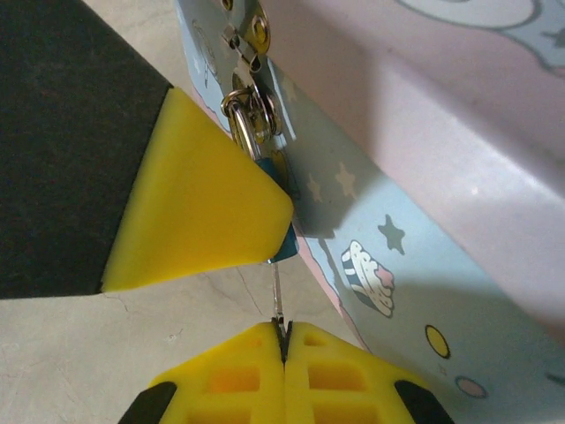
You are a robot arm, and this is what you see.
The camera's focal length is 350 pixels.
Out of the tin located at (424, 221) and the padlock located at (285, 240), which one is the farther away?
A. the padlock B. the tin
A
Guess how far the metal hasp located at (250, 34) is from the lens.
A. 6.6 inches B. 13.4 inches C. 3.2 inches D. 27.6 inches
C
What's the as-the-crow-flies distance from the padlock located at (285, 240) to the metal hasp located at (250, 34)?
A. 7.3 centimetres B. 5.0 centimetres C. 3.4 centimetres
B
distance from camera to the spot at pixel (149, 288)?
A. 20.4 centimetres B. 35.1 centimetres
A
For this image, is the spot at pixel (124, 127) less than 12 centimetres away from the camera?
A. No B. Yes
B
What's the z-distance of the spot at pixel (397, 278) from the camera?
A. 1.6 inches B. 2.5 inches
B
